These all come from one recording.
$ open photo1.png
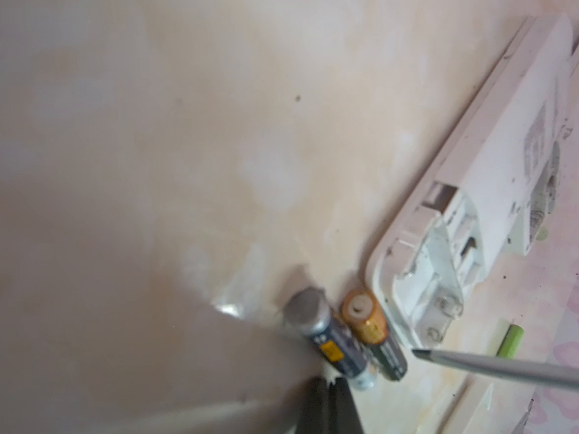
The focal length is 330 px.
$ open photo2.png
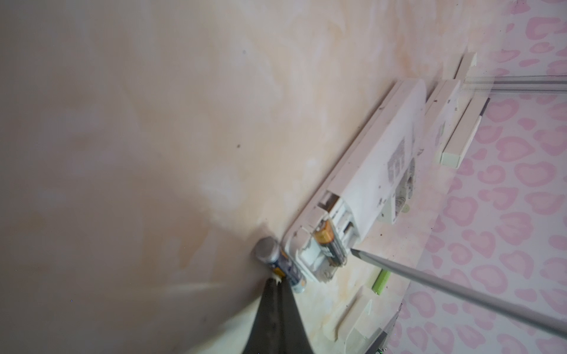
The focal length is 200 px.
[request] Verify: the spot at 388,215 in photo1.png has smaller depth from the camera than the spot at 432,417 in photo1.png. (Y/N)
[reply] Y
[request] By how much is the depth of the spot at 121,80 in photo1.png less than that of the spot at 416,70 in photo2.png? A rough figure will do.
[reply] 104 millimetres
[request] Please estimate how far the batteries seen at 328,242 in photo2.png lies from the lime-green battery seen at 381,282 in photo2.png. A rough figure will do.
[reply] 227 millimetres
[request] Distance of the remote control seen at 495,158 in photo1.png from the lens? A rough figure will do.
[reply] 97 millimetres
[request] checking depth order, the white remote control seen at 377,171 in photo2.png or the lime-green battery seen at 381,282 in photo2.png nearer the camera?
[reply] the white remote control
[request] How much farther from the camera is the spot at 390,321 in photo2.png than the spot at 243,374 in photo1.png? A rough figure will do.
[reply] 494 millimetres
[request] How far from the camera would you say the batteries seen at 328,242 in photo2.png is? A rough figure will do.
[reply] 96 millimetres
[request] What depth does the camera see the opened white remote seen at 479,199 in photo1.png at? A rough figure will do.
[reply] 96 millimetres
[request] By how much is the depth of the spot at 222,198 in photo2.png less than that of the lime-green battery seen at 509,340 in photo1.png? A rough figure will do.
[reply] 192 millimetres
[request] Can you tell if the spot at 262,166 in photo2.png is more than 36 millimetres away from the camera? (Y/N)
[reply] Y
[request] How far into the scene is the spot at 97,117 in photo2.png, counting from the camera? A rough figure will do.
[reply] 40 millimetres
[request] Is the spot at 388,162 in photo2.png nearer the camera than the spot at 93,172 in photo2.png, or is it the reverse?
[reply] the spot at 93,172 in photo2.png
